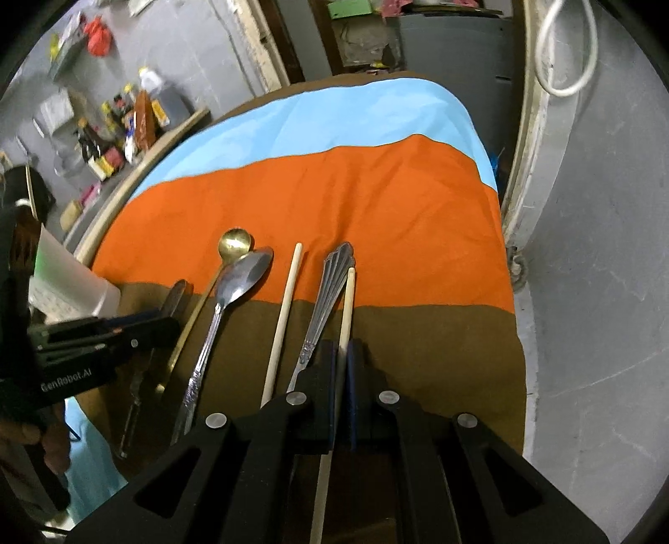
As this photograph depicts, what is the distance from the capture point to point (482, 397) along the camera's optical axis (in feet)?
0.337

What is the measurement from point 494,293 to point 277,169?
20.9cm

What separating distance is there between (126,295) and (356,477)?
0.268 metres

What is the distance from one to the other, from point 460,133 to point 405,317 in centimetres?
20.7

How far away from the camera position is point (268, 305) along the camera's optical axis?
0.152 metres

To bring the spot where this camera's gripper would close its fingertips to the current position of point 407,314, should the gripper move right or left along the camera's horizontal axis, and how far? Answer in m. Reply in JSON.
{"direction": "right", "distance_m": 0.037}

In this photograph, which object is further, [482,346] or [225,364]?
[225,364]

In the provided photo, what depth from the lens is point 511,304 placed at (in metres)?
0.129

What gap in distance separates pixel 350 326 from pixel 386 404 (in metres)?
0.065

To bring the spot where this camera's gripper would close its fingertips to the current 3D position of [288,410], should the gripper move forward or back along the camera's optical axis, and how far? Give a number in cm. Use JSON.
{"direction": "back", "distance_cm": 5.8}

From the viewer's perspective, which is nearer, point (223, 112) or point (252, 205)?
point (252, 205)

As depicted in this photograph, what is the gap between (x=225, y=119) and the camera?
34.0 centimetres

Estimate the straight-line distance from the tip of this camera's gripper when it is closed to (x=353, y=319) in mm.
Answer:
21

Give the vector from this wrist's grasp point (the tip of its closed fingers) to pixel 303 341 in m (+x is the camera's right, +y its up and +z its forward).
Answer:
(-0.018, 0.005, 0.005)

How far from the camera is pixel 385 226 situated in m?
0.166

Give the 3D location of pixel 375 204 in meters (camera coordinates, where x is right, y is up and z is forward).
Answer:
(0.028, 0.055, 0.176)

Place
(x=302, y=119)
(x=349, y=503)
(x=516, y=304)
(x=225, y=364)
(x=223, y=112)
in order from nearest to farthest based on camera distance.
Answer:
(x=349, y=503) → (x=225, y=364) → (x=302, y=119) → (x=223, y=112) → (x=516, y=304)

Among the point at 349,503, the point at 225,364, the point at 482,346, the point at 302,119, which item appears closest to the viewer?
the point at 349,503

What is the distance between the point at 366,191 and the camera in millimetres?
184

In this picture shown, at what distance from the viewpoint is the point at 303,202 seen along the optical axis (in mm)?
194

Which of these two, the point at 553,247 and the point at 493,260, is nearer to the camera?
the point at 493,260

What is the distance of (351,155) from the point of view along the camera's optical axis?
20.7cm

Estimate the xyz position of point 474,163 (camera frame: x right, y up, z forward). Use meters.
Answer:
(0.130, 0.111, 0.198)

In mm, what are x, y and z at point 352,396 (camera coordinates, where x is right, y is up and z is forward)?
(5, -38, 81)

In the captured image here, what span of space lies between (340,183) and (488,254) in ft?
0.400

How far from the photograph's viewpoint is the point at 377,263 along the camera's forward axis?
0.504 feet

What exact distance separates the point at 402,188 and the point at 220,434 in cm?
18.2
